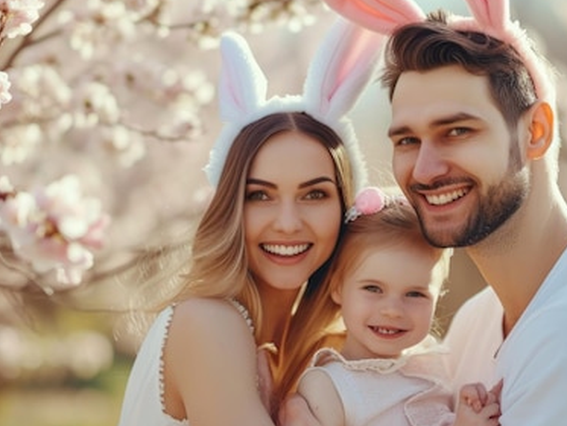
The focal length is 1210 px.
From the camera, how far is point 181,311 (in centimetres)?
249

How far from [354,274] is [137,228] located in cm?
425

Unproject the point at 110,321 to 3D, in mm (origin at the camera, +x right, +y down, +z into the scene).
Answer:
(-971, 610, 6845)

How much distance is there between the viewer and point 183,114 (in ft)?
14.6

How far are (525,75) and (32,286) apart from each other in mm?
1520

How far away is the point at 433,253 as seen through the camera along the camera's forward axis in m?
2.56

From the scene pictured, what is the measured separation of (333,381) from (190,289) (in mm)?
358

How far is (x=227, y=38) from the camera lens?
2.85 metres

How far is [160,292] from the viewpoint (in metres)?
2.85

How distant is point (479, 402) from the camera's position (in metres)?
2.23

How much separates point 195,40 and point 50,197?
7.49ft

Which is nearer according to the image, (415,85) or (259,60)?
(415,85)

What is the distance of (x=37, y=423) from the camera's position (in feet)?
23.0

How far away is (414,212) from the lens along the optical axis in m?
2.59

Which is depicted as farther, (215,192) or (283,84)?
(283,84)

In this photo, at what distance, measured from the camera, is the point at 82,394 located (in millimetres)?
7203

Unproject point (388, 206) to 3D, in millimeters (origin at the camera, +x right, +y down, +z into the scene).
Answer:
(227, -15, 2611)

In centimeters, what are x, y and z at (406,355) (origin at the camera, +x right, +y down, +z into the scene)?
(27, 31, 261)

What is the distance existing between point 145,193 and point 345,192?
436 cm

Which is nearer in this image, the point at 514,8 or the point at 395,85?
the point at 395,85

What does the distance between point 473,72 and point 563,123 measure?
167 inches
